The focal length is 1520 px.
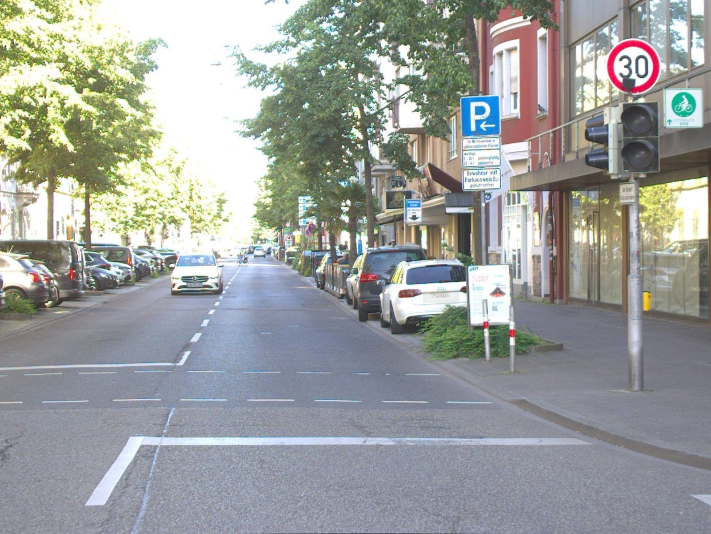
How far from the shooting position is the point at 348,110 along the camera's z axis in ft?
150

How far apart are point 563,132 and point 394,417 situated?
81.1ft

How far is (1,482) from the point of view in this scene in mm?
10399

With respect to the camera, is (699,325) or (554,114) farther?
(554,114)

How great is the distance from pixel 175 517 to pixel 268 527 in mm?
638

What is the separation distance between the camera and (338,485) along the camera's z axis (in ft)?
34.0

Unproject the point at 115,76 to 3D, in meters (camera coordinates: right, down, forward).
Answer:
(-6.08, -4.78, 38.55)

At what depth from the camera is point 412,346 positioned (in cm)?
2720

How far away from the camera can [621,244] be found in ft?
109

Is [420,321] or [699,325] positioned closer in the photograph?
[699,325]

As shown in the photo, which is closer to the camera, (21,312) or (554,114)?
(21,312)

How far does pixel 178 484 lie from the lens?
10.4 meters

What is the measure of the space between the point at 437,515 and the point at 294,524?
2.97 ft

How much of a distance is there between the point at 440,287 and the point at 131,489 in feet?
63.1

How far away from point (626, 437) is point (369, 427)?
2.44 m

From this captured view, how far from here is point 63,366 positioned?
2139 centimetres

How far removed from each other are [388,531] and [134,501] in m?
1.84

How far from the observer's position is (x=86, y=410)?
15.4 meters

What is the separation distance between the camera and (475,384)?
19542 millimetres

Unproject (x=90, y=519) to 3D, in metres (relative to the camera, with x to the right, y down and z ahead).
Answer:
(-1.54, 1.46, 8.90)

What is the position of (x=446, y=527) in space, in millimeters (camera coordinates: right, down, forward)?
(519, 1475, 8684)

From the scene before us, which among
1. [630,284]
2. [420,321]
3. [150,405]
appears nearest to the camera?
[150,405]

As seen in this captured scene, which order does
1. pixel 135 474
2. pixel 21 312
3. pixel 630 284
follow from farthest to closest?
pixel 21 312, pixel 630 284, pixel 135 474
